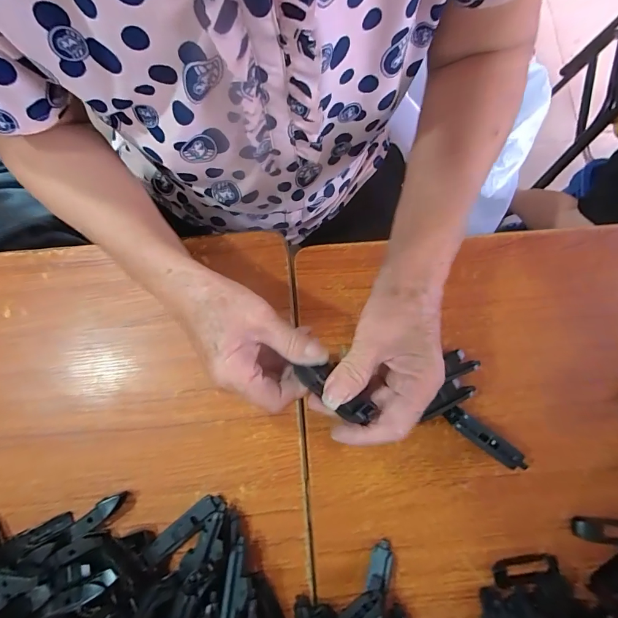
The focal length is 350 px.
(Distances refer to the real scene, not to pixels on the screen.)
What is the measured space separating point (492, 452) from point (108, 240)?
1.181 feet

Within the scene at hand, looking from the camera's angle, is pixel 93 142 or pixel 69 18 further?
pixel 93 142

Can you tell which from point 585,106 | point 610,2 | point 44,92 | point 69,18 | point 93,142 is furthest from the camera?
point 610,2

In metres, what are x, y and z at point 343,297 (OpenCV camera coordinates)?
(0.033, -0.011, 0.340)

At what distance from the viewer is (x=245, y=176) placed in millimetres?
325

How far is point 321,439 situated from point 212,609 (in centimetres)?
14.6

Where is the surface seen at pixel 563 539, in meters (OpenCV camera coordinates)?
(0.223, 0.203, 0.304)

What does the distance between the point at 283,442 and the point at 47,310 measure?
0.26 meters

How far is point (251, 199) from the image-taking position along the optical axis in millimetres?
353

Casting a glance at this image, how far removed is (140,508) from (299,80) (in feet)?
1.19

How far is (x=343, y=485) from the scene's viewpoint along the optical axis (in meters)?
0.31

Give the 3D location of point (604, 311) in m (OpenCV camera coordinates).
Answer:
(0.300, 0.002, 0.352)

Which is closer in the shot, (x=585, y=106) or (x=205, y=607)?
(x=205, y=607)

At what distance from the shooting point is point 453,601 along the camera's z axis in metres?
0.29

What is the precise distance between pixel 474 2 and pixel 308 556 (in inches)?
17.12

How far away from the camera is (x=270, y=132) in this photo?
0.27 metres

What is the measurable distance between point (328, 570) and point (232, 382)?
198 millimetres

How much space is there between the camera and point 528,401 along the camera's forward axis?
0.33 metres

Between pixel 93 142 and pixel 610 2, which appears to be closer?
pixel 93 142

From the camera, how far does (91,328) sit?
1.096 ft

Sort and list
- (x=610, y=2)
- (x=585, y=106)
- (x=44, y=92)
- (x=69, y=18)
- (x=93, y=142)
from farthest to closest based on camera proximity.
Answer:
1. (x=610, y=2)
2. (x=585, y=106)
3. (x=93, y=142)
4. (x=44, y=92)
5. (x=69, y=18)

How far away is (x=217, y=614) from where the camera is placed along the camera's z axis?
258 millimetres

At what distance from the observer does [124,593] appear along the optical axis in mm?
269
